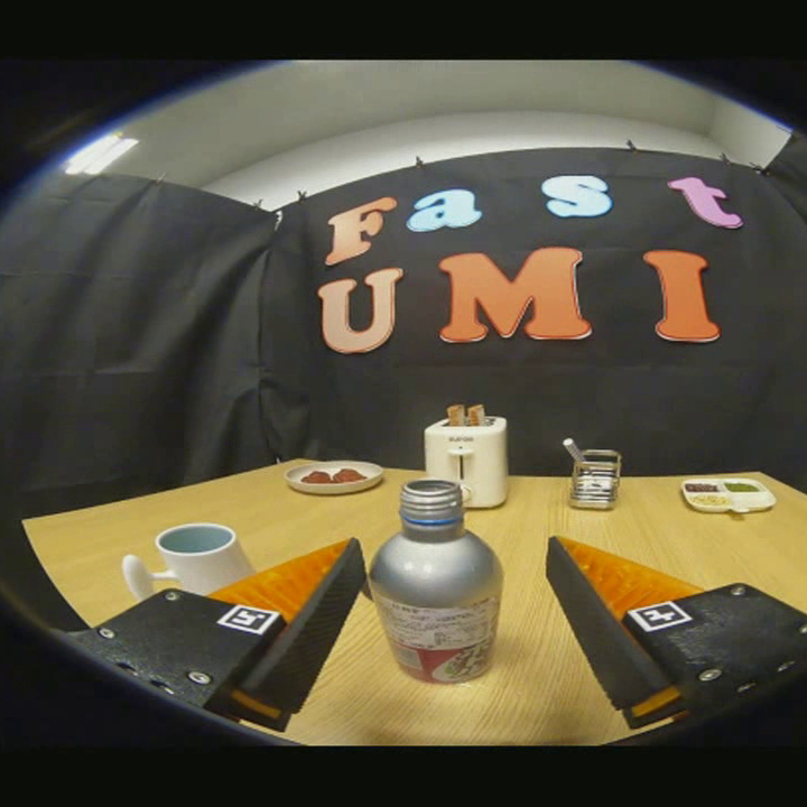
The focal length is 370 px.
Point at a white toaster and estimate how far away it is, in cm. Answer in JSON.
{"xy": [465, 460], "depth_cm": 54.5}
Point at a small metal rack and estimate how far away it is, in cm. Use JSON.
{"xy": [594, 480], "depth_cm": 52.2}
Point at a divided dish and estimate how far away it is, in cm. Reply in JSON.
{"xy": [727, 494], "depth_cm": 44.5}
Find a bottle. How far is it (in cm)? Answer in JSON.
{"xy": [436, 583], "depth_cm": 14.6}
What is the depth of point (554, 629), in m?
0.232
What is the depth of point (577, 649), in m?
0.201
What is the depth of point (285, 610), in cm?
8.6
